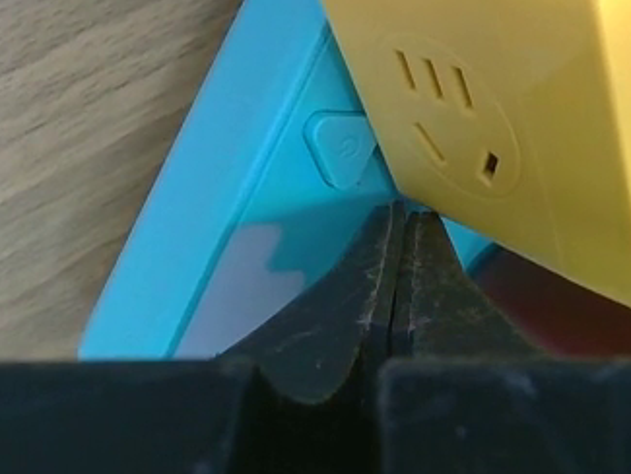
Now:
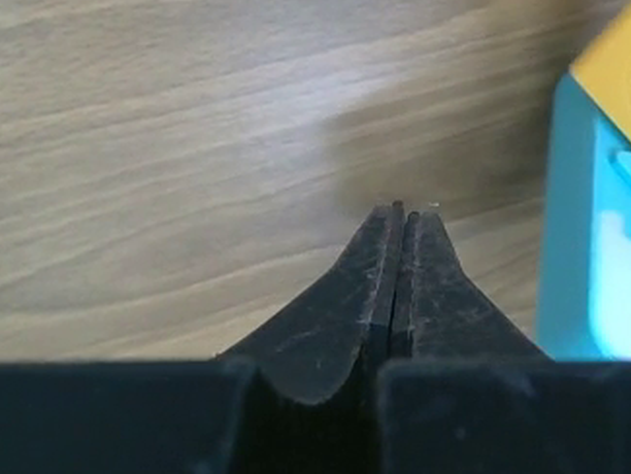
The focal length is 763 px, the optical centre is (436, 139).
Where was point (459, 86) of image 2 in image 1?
hidden
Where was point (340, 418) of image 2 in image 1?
on the gripper
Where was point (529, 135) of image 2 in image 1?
hidden
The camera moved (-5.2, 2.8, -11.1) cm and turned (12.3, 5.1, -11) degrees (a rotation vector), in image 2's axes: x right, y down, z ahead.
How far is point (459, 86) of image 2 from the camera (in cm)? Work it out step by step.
In image 1: hidden, so can't triangulate
Depth by eye ≈ 28.1 cm
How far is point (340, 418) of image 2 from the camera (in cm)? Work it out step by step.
In image 1: it moves with the camera, so can't triangulate
Depth by eye ≈ 4.9 cm
